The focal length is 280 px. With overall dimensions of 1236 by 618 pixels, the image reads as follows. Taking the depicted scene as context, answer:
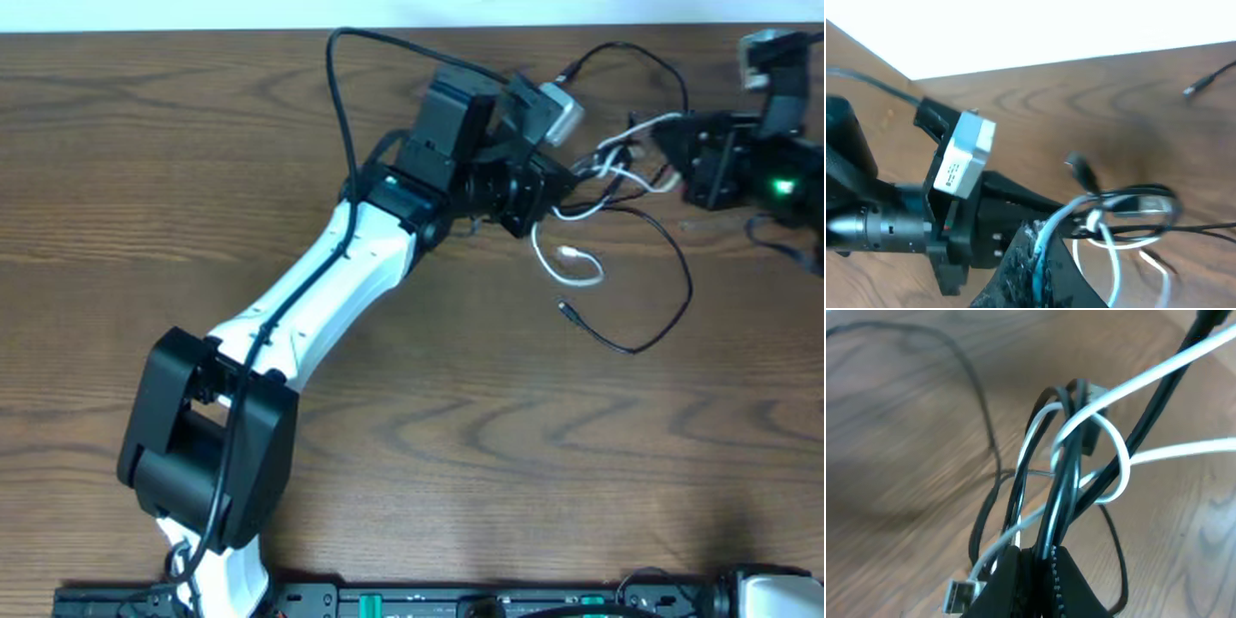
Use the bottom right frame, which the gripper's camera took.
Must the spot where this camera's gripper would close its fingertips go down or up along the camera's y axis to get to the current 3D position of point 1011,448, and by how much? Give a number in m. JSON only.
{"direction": "up", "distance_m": 0.052}

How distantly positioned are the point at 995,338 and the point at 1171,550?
373 mm

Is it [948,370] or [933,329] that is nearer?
[948,370]

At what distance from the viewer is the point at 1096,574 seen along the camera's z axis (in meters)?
0.290

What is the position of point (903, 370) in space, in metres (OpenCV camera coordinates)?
(-0.149, -0.109, 0.326)

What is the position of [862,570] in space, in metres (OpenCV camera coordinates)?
(-0.136, 0.086, 0.225)

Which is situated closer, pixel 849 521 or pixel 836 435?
pixel 849 521

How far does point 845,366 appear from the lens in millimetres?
303

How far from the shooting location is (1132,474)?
0.372m

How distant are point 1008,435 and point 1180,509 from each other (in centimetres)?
25.4

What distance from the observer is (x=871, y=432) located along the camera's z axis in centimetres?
28.0

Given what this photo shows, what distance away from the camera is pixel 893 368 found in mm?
324

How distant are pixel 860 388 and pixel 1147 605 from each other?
0.386 m

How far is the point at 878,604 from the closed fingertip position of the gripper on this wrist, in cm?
18.9

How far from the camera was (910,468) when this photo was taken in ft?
0.906

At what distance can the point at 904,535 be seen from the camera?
0.247 meters

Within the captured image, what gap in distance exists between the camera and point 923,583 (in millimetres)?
235

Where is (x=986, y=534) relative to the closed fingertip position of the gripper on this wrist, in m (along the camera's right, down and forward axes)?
(-0.044, 0.035, 0.176)

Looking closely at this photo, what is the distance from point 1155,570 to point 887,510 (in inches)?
11.53

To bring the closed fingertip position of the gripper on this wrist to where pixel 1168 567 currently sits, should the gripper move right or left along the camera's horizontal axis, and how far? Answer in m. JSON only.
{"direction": "right", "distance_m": 0.162}

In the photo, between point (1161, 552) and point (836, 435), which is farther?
point (1161, 552)

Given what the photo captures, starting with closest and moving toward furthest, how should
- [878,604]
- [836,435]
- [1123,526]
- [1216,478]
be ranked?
[878,604], [836,435], [1123,526], [1216,478]

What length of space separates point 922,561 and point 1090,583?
0.166 metres

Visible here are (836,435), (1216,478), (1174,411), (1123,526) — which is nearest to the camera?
(836,435)

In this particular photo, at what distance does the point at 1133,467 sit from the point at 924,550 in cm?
27.9

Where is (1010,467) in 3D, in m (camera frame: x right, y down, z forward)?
(-0.023, 0.004, 0.314)

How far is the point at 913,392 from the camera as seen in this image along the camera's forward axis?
318mm
